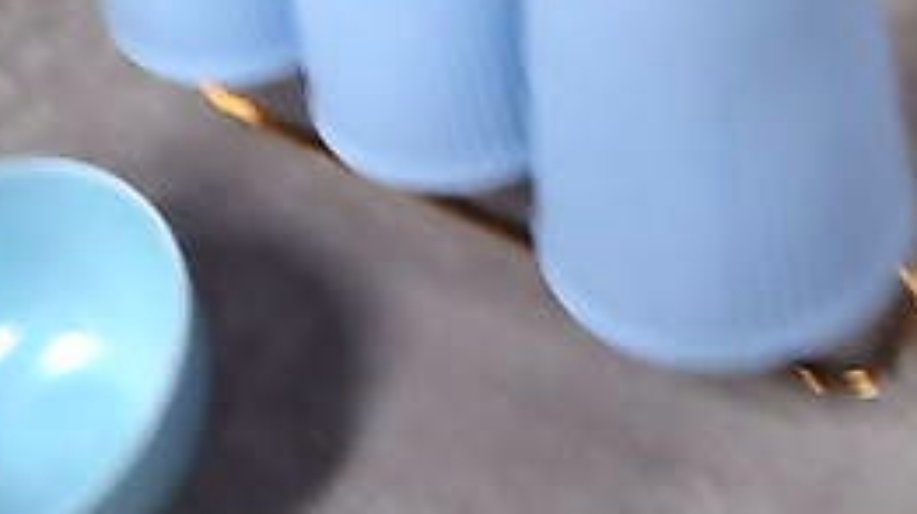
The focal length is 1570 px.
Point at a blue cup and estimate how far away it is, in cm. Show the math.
Location: (722, 162)
Edges: (526, 56), (886, 35)
Apparent size = √((886 − 526)² + (56 − 35)²) = 361 px
True size ≈ 6.6 cm
Distance from the camera = focal length × true size ÷ apparent size = 1570 × 6.6 ÷ 361 = 28.7 cm
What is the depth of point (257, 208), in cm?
46.0
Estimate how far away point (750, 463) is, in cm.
36.6
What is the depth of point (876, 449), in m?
0.36
